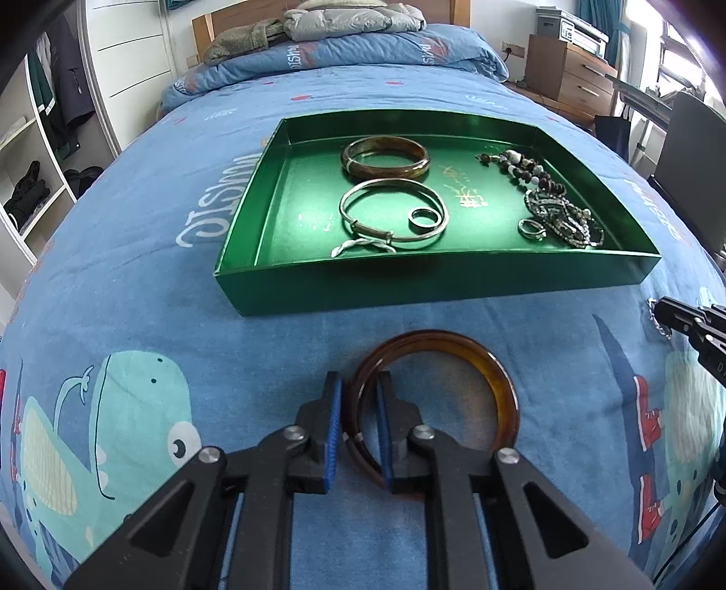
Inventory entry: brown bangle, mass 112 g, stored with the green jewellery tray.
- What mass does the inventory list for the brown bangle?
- The inventory lists the brown bangle's mass as 112 g.
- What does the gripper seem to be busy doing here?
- It seems to be sorting jewellery, picking up or placing a brown bangle near the green tray.
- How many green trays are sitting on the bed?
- There is one green tray on the bed.
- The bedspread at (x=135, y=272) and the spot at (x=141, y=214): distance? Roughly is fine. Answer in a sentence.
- My estimate is 10 cm.
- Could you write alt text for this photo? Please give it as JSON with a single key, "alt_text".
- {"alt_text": "A black gripper holds a brown bangle above a blue cartoon-print bedspread, with a shiny green tray of jewellery behind it."}
